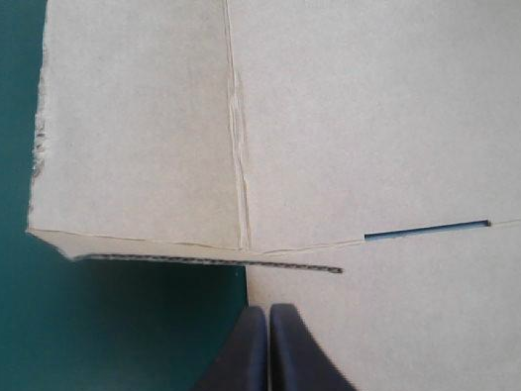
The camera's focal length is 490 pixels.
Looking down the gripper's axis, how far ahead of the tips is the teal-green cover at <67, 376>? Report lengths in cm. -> 9.1 centimeters
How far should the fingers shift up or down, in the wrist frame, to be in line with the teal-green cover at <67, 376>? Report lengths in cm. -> 8.3 centimeters down
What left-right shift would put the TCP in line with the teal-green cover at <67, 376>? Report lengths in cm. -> 9.2 centimeters left
